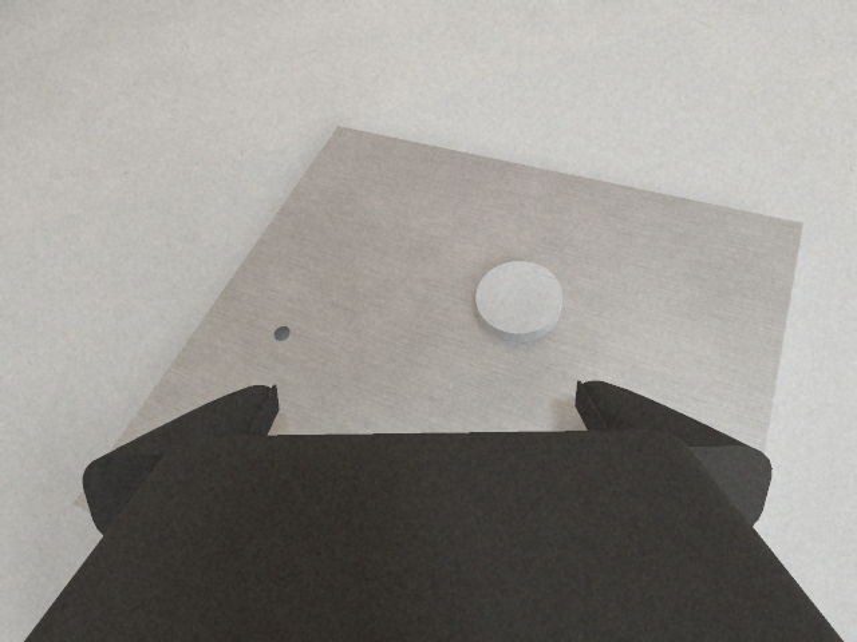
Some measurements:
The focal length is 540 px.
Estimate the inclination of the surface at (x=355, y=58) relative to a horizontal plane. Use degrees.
0°

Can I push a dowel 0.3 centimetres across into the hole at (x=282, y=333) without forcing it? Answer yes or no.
yes

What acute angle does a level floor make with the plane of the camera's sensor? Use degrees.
31°

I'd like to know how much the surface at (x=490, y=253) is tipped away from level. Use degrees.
0°

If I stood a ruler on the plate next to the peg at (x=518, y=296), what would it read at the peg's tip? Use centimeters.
0.6 centimetres

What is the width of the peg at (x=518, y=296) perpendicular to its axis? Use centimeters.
3.0 centimetres

